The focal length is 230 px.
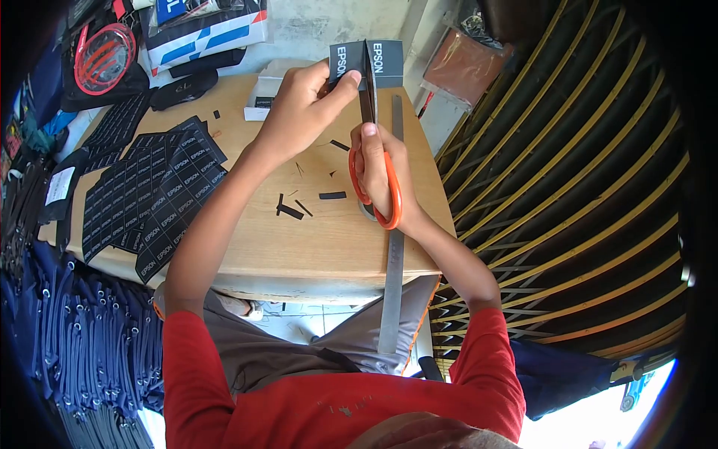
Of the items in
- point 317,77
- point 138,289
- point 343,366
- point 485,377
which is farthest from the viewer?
point 138,289

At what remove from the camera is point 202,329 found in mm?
222

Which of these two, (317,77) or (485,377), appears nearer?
(317,77)

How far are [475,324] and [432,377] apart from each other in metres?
0.25

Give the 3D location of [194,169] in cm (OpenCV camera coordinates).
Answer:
(-28.4, -10.7, 35.4)

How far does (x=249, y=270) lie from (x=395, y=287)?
21.5 cm

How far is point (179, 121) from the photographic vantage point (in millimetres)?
409

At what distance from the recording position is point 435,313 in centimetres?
103.6

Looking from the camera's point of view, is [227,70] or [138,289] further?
[138,289]

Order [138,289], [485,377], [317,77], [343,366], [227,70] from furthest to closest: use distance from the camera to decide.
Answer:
[138,289], [227,70], [343,366], [485,377], [317,77]

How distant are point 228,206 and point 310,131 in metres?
0.12

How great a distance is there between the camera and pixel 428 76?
0.53 metres

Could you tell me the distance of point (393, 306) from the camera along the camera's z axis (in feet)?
1.02

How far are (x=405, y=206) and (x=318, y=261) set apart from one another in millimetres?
149

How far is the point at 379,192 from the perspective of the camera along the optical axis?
0.23 metres

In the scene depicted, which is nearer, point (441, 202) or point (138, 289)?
point (441, 202)

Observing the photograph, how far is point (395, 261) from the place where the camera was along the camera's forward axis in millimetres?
345

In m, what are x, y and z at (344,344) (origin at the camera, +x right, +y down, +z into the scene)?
(-0.003, 0.269, 0.476)

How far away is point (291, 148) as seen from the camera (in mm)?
206

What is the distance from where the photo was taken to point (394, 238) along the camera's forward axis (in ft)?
1.17

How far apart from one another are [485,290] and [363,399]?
250mm

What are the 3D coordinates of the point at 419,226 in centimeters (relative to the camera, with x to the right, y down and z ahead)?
(9.0, 0.0, 27.2)

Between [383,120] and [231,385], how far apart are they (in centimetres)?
67.6
